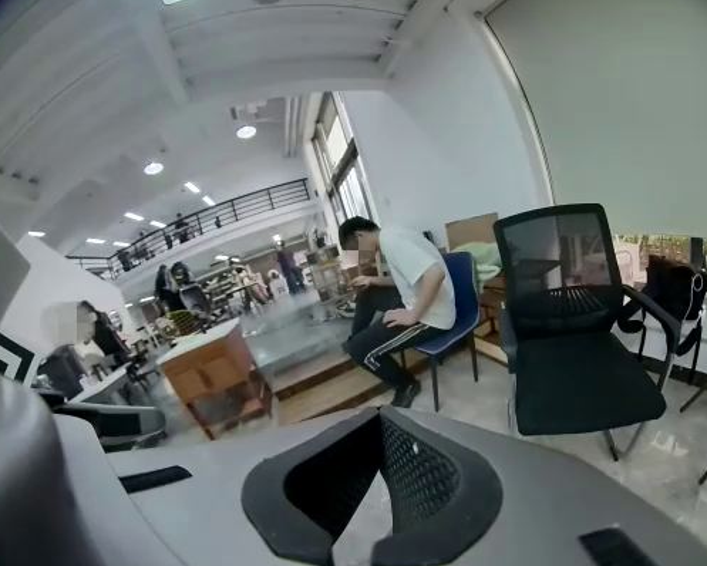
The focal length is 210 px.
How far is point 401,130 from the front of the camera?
6.493ft

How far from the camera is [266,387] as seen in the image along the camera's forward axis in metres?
1.687

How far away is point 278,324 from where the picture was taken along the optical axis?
3012mm

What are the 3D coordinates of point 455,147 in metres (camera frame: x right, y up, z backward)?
(0.780, 1.107, -1.460)

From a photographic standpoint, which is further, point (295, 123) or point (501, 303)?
point (295, 123)

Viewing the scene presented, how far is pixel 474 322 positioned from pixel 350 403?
36.45 inches

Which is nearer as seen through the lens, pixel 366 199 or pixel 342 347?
pixel 342 347

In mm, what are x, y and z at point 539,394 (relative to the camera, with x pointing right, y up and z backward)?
(561, -333, -454)

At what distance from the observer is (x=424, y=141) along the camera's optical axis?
1.755 meters

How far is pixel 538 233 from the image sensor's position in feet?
2.127

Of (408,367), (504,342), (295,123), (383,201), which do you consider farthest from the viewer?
(295,123)

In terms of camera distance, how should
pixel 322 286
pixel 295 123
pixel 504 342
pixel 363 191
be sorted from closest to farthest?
1. pixel 504 342
2. pixel 322 286
3. pixel 363 191
4. pixel 295 123

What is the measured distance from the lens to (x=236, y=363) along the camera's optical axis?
135.1cm

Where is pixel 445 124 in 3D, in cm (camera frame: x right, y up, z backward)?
(70.5, 131.0, -144.8)

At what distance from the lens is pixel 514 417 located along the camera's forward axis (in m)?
0.468

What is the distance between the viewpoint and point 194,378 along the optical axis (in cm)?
125.9

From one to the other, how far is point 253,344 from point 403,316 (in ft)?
6.859

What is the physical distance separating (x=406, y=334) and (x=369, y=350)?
0.645 feet

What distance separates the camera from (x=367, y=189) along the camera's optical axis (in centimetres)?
378.1

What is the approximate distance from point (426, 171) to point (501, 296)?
4.546 feet

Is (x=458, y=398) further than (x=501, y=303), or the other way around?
(x=458, y=398)

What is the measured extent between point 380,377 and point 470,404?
0.535 meters

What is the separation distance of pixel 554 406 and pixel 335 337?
5.498 feet
